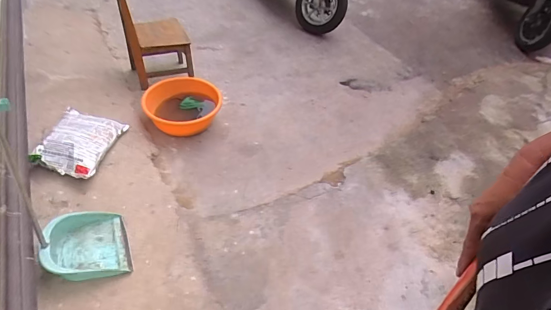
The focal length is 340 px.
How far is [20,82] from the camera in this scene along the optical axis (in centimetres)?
168.3

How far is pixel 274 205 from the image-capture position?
62.96 inches

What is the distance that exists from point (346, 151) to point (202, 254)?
101.1cm

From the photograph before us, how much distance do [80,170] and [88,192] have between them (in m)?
0.133

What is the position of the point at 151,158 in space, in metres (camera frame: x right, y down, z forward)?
(-0.632, 0.018, 1.746)

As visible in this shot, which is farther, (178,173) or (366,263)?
(178,173)

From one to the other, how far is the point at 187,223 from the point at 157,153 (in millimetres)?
522

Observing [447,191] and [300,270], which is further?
[447,191]

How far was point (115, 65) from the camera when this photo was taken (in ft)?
8.232

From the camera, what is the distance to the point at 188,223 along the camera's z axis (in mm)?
1450

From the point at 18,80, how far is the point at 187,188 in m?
0.984

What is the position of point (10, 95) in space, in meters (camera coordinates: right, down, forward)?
(-1.209, -0.271, 1.567)

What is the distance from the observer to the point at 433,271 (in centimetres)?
132.9

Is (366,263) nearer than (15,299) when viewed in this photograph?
No

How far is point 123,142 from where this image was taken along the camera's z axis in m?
1.751

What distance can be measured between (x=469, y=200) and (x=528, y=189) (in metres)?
1.511

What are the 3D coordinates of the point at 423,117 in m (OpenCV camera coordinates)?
(0.956, -0.241, 2.209)

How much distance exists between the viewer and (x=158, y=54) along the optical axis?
244.0 centimetres

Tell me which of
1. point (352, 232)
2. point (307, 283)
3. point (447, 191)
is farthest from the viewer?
point (447, 191)

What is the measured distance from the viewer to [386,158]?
1.886m

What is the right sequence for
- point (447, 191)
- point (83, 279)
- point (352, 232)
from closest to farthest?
1. point (83, 279)
2. point (352, 232)
3. point (447, 191)

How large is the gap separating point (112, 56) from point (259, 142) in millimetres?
1457

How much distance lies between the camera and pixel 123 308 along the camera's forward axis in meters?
1.120
